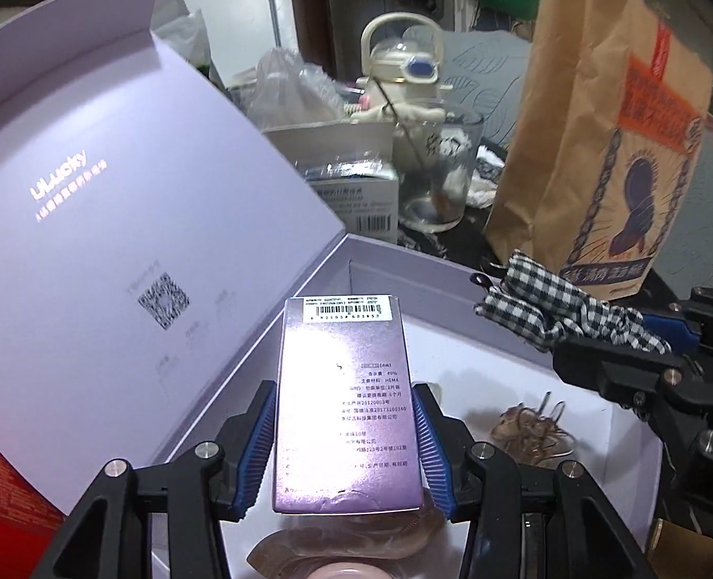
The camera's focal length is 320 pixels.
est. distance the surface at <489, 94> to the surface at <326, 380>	620 mm
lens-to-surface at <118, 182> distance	115 mm
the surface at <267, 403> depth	101 mm
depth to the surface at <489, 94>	491 mm
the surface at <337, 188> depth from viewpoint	231 mm
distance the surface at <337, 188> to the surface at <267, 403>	174 mm
